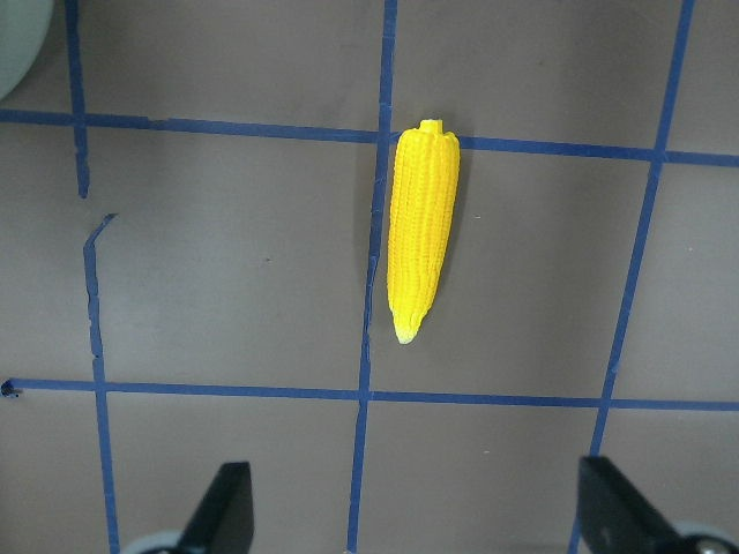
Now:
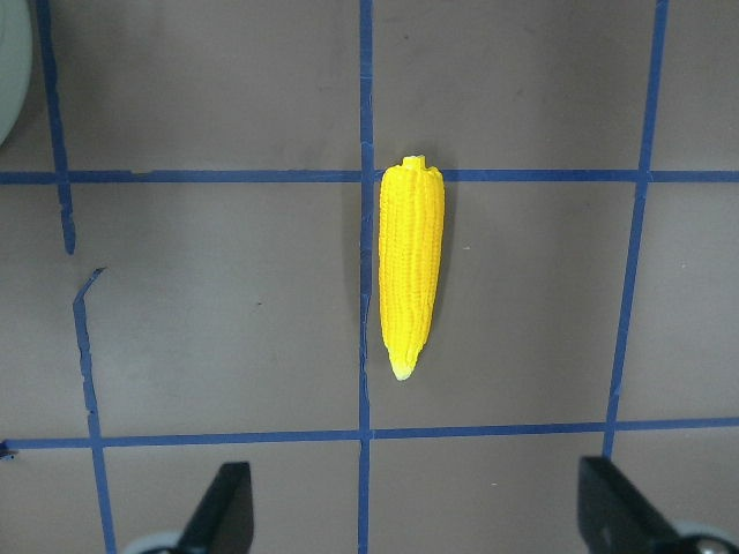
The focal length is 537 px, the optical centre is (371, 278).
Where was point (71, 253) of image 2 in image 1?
[84, 196]
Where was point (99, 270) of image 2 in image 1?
[112, 216]
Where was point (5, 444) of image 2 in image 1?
[9, 383]
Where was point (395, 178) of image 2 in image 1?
[412, 140]
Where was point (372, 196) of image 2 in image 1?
[387, 158]
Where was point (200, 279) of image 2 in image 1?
[210, 231]
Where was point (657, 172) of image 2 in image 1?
[673, 153]
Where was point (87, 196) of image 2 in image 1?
[103, 140]
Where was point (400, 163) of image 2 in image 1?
[417, 126]
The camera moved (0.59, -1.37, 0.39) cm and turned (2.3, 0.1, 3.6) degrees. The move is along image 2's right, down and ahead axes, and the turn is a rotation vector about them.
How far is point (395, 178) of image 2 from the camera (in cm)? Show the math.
Match in image 1: (412, 140)
Lens distortion: small
With the camera's turn undone = (412, 140) rotated by (-2.3, -0.1, -3.6) degrees = (403, 161)
Disparity in y = 161 - 178 = -17 px
Pixels from centre = 161 - 278 = -117 px
Depth = (focal length · move down - pixels from centre · move ahead) / disparity = (537 · (-1.37) - (-117) · 0.39) / (-17) = (-735.69 - (-45.63)) / (-17) = -690.06 / (-17) = 40.6 cm
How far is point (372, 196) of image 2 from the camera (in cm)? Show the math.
Match in image 1: (387, 158)
Lens distortion: small
With the camera's turn undone = (387, 158) rotated by (-2.3, -0.1, -3.6) degrees = (379, 180)
Disparity in y = 180 - 196 = -16 px
Pixels from centre = 180 - 278 = -98 px
Depth = (focal length · move down - pixels from centre · move ahead) / disparity = (537 · (-1.37) - (-98) · 0.39) / (-16) = (-735.69 - (-38.22)) / (-16) = -697.47 / (-16) = 43.6 cm
